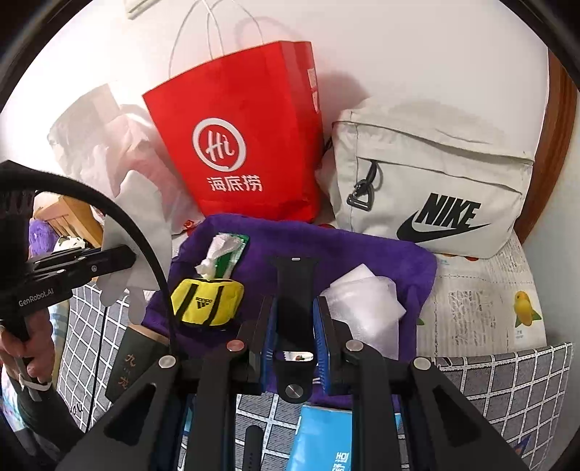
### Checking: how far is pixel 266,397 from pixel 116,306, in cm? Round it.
About 30 centimeters apart.

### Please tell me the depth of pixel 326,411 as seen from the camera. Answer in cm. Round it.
Looks like 15 centimeters.

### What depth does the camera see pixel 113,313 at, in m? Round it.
Roughly 0.29 meters from the viewpoint.

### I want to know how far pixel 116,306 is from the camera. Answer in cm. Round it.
Looks like 29 centimeters.

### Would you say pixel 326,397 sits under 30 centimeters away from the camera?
yes

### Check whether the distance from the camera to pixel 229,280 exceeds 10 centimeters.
yes

